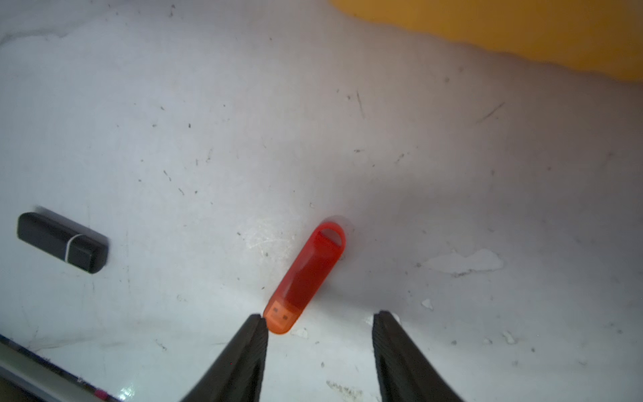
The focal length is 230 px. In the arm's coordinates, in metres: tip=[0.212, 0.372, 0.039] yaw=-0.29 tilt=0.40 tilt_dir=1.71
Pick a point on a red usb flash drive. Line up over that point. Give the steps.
Red usb flash drive: at (306, 274)
Spot straight below the gripper: (327, 295)
Gap right in the image ≈ -0.009 m
Gap up in the image ≈ 0.013 m
Image right, in the arm's axes = (cos(yaw), sin(yaw)) = (cos(-0.29), sin(-0.29)) = (0.958, -0.286)
Image up, in the arm's axes = (-sin(yaw), cos(yaw)) = (0.286, 0.958)
Move = gap right × image right + gap up × image up = -0.009 × (0.958, -0.286) + 0.013 × (0.286, 0.958) = (-0.005, 0.015) m
Target = tip + move = (0.212, 0.372) + (-0.005, 0.015) = (0.207, 0.387) m
Length of the move = √((-0.005)² + 0.015²) = 0.016 m
Lined up before the move (within 0.02 m)? 0.016 < 0.02, so yes
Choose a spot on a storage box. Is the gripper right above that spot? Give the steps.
Storage box: at (522, 31)
Spot straight below the gripper: (327, 295)
Gap right in the image ≈ 0.078 m
Gap up in the image ≈ 0.112 m
Image right, in the arm's axes = (cos(yaw), sin(yaw)) = (cos(-0.29), sin(-0.29)) = (0.958, -0.286)
Image up, in the arm's axes = (-sin(yaw), cos(yaw)) = (0.286, 0.958)
Move = gap right × image right + gap up × image up = 0.078 × (0.958, -0.286) + 0.112 × (0.286, 0.958) = (0.107, 0.085) m
Target = tip + move = (0.212, 0.372) + (0.107, 0.085) = (0.319, 0.457) m
Length of the move = √(0.107² + 0.085²) = 0.137 m
Lined up (within 0.02 m)? 0.137 ≥ 0.02, so no
